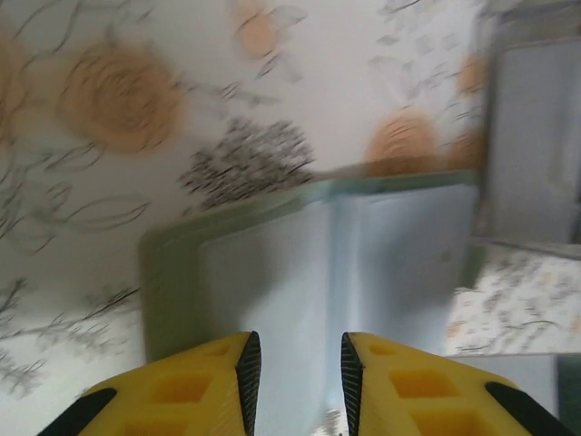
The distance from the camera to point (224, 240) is 101 mm.
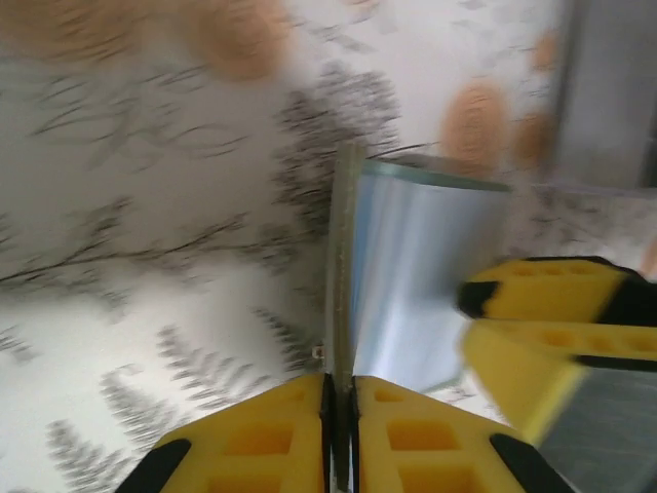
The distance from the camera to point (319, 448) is 60 mm.
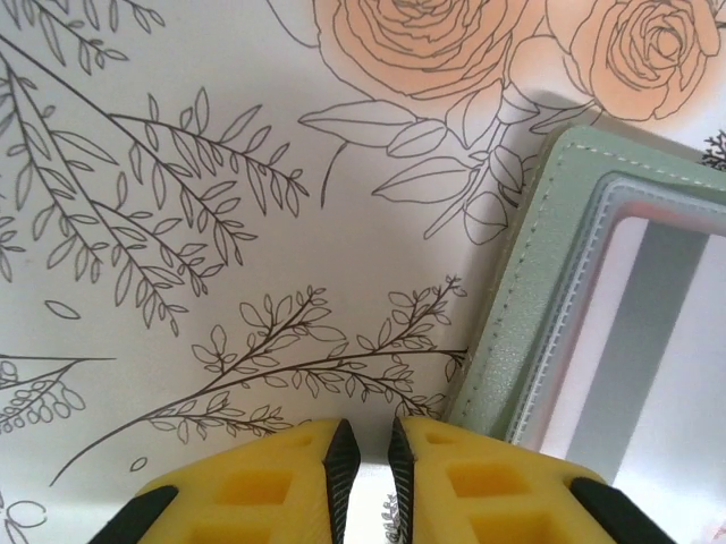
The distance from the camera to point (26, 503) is 86 mm.
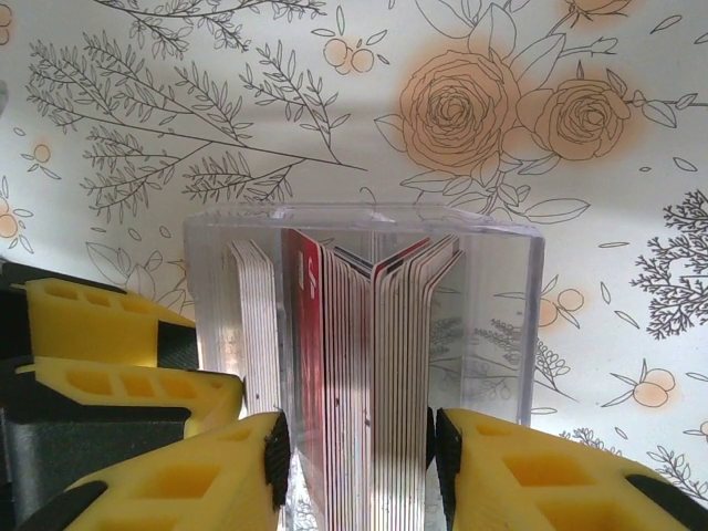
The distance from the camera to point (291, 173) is 168 mm.
